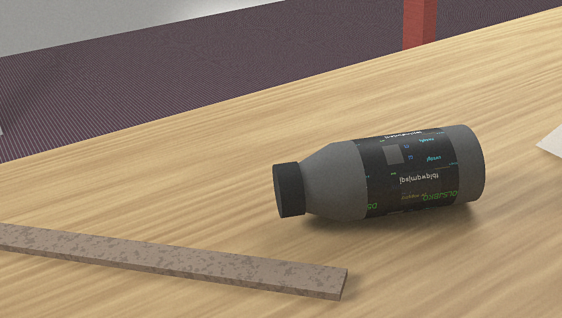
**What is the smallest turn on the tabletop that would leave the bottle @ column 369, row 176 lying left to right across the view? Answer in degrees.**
10

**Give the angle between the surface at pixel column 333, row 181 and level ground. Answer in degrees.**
61

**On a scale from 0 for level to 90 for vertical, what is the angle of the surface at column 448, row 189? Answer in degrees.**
86

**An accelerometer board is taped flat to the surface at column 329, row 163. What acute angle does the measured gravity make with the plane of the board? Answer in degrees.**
55

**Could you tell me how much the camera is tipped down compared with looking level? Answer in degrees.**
27

